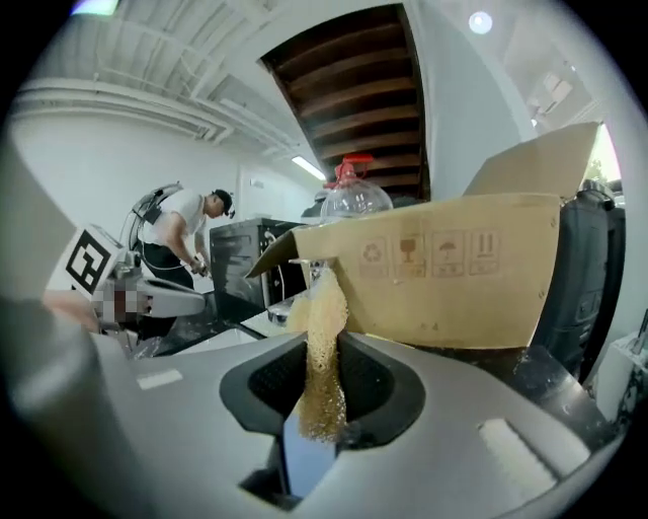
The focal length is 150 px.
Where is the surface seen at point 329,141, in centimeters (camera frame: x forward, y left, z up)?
(153.7, -4.3, 134.5)

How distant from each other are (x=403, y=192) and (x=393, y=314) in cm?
213.0

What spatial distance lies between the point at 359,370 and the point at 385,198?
18.35 inches

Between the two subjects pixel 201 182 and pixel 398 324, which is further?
pixel 201 182

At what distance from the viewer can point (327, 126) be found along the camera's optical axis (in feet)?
4.489

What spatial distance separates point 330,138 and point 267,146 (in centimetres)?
142.4

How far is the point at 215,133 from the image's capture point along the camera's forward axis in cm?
146.0

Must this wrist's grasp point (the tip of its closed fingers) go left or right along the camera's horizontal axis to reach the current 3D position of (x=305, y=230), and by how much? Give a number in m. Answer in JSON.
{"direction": "left", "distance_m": 0.037}

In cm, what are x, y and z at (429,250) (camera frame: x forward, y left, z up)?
(20.8, -16.0, 0.9)

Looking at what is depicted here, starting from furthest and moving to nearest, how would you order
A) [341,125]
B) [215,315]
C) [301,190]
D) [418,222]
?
[301,190] > [341,125] > [215,315] > [418,222]

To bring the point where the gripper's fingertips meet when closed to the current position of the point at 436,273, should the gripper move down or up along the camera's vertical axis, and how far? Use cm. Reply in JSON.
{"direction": "up", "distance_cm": 2.7}

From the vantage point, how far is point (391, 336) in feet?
0.904

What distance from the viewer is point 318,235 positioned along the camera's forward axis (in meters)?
0.307

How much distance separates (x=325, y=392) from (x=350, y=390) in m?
0.019

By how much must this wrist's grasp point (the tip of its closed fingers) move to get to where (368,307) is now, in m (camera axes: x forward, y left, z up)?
(0.181, -0.090, -0.048)

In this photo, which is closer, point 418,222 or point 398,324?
point 418,222

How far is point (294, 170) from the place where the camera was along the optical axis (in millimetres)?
3262

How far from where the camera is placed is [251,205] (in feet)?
8.002

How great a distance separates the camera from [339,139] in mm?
1494

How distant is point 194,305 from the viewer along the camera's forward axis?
16.3 cm

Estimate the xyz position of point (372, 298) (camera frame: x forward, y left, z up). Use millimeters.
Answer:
(279, -88, -80)

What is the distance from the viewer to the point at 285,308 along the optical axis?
0.192m

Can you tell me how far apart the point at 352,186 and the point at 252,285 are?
57.9 cm

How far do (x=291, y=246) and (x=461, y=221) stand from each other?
0.439 m

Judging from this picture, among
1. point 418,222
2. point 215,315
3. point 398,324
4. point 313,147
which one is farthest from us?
point 313,147

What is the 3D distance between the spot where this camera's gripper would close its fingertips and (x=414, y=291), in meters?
0.204
